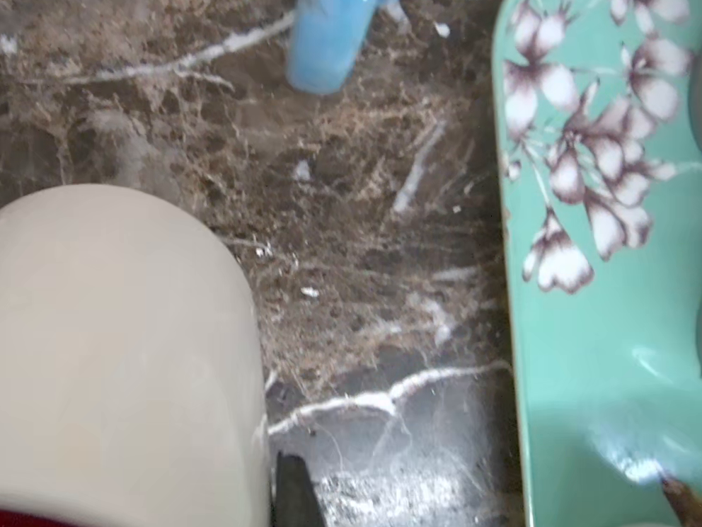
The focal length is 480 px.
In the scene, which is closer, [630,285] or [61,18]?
[61,18]

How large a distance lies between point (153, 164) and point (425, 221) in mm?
121

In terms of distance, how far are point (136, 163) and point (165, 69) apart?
40 mm

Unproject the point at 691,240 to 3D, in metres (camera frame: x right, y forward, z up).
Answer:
(0.142, 0.239, 0.012)

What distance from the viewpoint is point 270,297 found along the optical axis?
209 millimetres

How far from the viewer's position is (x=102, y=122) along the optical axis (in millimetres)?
184

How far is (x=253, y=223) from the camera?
0.20 metres

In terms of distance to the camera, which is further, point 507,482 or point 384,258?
point 507,482

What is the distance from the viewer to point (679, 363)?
24.6 centimetres

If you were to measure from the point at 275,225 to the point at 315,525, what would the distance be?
0.14 m

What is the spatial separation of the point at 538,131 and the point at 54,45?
210 millimetres

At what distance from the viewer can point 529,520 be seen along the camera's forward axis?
8.90 inches

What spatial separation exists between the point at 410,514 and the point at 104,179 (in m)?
0.20

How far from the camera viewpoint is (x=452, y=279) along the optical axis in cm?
22.5

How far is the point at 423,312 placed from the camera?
224mm

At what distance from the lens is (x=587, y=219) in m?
0.23

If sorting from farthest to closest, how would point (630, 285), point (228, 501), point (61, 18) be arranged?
point (630, 285) > point (61, 18) > point (228, 501)

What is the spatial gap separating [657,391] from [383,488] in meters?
0.13

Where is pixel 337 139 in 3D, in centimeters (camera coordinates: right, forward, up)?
(-0.7, 20.6, 5.1)

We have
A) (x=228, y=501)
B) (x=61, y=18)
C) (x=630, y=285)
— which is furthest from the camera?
(x=630, y=285)

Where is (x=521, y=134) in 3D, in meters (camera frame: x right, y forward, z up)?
(0.070, 0.218, 0.053)

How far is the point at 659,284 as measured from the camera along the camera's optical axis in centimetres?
23.9

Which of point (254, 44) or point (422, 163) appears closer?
point (254, 44)
